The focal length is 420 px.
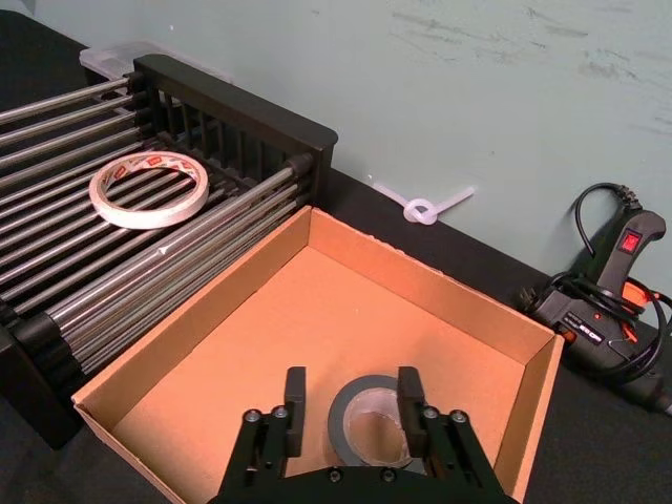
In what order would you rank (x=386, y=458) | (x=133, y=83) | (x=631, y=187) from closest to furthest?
(x=386, y=458) → (x=631, y=187) → (x=133, y=83)

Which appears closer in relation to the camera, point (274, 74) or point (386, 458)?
point (386, 458)

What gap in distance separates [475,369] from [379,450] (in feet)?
0.30

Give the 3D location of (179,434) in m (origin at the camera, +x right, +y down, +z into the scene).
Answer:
(-0.088, 0.097, 0.227)

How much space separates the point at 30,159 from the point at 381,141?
306mm

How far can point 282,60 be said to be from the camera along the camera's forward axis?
0.41 metres

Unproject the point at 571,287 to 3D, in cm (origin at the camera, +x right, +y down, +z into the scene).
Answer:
(15.8, 2.0, 27.9)

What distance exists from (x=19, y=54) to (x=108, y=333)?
564mm

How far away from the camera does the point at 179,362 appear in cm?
25.7

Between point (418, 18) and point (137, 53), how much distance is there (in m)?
0.35

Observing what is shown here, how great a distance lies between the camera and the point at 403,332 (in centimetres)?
29.4

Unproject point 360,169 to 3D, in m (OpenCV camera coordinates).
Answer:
(0.022, -0.090, 0.419)

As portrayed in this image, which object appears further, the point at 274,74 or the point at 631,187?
the point at 274,74

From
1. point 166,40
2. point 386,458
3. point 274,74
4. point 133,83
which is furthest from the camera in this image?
point 166,40

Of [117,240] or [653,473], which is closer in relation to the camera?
[653,473]

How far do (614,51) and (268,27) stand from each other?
29.4 cm

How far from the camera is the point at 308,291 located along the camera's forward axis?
311 millimetres

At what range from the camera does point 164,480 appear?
21.0cm

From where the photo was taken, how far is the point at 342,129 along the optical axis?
0.41 m

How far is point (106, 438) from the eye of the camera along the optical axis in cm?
19.9

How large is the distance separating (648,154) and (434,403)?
211 millimetres

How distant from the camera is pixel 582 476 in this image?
0.24 meters

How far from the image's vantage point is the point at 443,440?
0.15 meters
